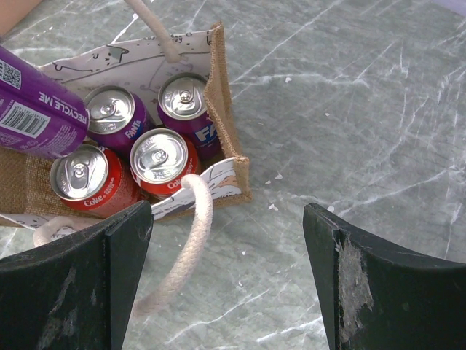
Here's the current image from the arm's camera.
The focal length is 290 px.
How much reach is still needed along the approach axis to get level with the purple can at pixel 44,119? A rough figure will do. roughly 9 cm
